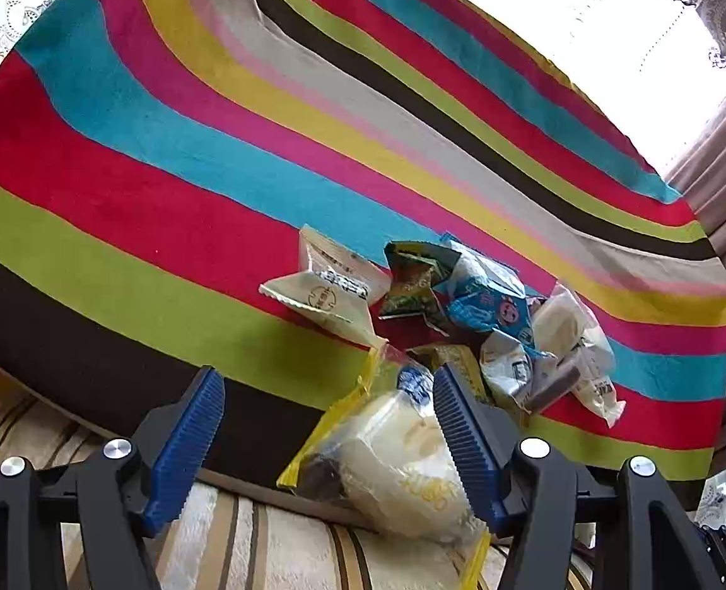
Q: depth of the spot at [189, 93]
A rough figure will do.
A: Approximately 10 inches.
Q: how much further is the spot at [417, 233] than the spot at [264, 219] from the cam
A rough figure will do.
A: My estimate is 3 inches.
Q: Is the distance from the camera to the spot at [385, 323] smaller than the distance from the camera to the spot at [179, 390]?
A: No.
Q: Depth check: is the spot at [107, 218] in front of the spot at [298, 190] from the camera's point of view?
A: Yes.
